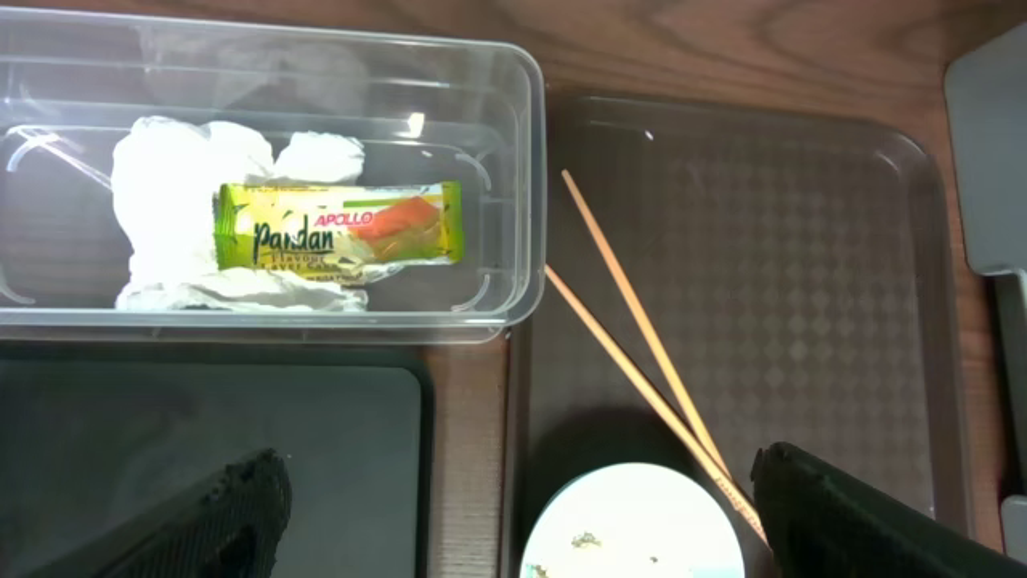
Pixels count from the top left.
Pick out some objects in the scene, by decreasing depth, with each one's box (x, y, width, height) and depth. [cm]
1. dark brown tray: [502, 98, 469, 480], 35.4 cm
2. wooden chopstick: [562, 170, 168, 308], 33.9 cm
3. wooden chopstick: [546, 265, 221, 278], 32.3 cm
4. white plate: [520, 464, 225, 114], 30.3 cm
5. yellow green snack packet: [215, 181, 249, 103], 28.4 cm
6. clear plastic container: [0, 8, 546, 332], 28.0 cm
7. white tissue: [111, 117, 255, 194], 26.4 cm

